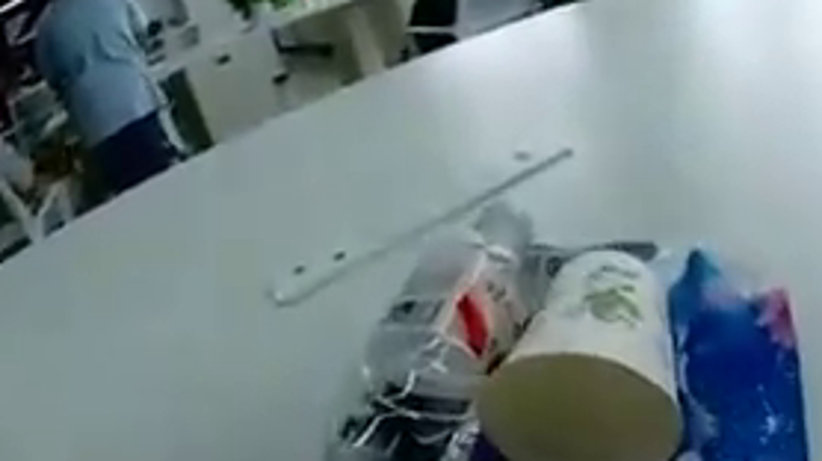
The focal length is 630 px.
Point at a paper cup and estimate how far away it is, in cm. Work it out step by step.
Position in the image: (578, 403)
Edges: (530, 330), (678, 428)
Size in the image = sqrt((678 - 530)^2 + (428 - 330)^2) = 178 px
Real size: about 6.2 cm
Distance from the camera = focal length * real size / size in the image = 630 * 6.2 / 178 = 21.9 cm
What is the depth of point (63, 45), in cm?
204.2
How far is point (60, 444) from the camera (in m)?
0.36
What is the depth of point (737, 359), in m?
0.27
